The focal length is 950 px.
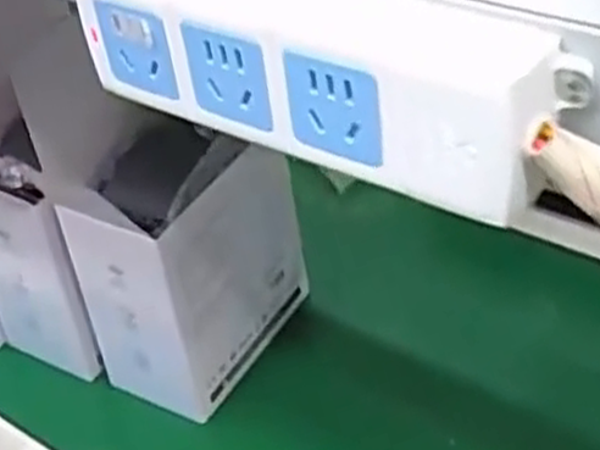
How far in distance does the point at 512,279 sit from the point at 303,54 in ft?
2.050

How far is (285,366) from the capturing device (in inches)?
30.09

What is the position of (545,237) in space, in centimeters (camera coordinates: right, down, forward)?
(22.1, 1.1, 85.0)

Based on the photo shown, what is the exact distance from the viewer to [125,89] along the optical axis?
1.132 feet

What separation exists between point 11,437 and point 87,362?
0.092m

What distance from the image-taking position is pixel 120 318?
28.01 inches

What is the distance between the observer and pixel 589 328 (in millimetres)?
813

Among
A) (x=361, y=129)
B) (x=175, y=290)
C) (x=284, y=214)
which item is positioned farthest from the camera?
(x=284, y=214)

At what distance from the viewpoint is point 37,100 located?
0.706m

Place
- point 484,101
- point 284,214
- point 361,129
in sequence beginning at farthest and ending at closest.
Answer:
point 284,214 → point 361,129 → point 484,101

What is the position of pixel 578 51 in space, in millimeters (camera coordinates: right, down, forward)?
(76, -47, 258)

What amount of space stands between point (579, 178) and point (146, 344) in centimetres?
51.4

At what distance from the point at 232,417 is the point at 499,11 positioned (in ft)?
1.738

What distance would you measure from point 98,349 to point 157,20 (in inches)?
19.88

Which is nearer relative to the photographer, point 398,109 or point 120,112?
point 398,109

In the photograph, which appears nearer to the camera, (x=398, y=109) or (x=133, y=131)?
(x=398, y=109)

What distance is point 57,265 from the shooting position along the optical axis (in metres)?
0.723

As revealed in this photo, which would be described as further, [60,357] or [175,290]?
[60,357]

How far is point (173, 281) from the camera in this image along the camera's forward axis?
0.663 metres

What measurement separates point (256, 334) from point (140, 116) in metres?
0.204

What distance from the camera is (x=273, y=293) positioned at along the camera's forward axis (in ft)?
2.593

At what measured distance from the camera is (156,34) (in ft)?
1.037

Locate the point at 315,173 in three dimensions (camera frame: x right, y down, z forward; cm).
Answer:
(1.5, -5.0, 93.1)
